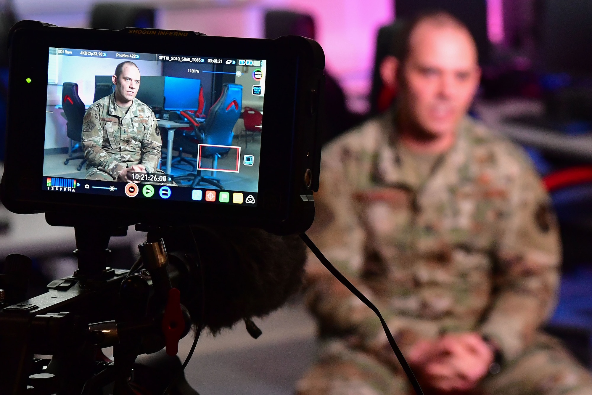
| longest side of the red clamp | 4.3 centimetres |
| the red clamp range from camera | 66.5 centimetres |
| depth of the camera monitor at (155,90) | 71.2 centimetres |
